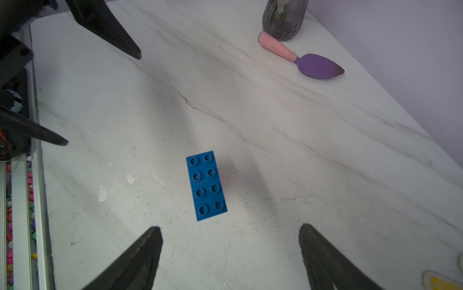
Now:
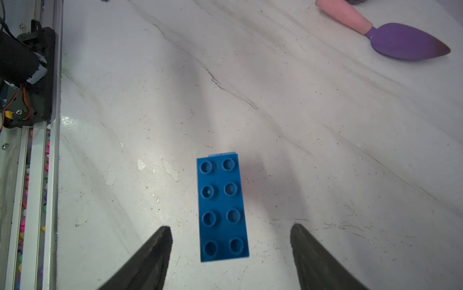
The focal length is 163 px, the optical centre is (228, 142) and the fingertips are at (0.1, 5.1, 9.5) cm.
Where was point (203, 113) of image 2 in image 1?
[181, 129]
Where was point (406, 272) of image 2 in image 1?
[336, 220]
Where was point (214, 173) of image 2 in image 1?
[199, 164]
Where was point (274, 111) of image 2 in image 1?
[237, 122]
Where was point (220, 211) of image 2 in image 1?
[206, 187]
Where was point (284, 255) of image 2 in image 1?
[256, 228]
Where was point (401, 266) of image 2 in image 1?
[333, 217]
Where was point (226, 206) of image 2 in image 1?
[209, 183]
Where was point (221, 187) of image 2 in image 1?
[205, 172]
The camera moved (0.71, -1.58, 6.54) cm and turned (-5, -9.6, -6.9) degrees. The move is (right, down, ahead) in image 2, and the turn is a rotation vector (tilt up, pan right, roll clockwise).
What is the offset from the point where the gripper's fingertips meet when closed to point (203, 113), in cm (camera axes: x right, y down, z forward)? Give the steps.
Match in image 1: (181, 129)
Lens distortion: small
With the camera's turn undone = (181, 129) rotated by (5, 9.6, 6.9) degrees = (212, 111)
Parallax in x = 212 - 203 = 9 px, too small to triangulate
Estimated depth: about 26.2 cm
Right of the camera: about -4.0 cm
Down from the camera: about -4.3 cm
From the fingertips = (right, down, depth) - fingertips = (-4.0, -4.3, 26.2) - (0.1, 5.1, 9.5) = (-4.1, -9.4, 16.7) cm
Is that point where the fingertips would close? no
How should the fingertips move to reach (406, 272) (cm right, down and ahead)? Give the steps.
Match in image 1: (336, 220)
Lens distortion: small
With the camera's turn undone = (336, 220) rotated by (5, 9.6, 6.9) degrees = (363, 227)
Parallax in y = 227 - 272 = -45 px
Pixels from centre = 227 - 142 = 85 px
Depth = (focal length * move down - pixels from centre * move ahead) / parallax = (163 * (-1.58) - 85 * 6.54) / (-45) = (-257.54 - 555.9) / (-45) = -813.44 / (-45) = 18.1 cm
Right of the camera: about 19.8 cm
Down from the camera: about 13.6 cm
From the fingertips = (right, down, depth) - fingertips = (19.8, 13.6, 18.1) - (0.1, 5.1, 9.5) = (19.7, 8.5, 8.6) cm
Is that point where the fingertips would close? no
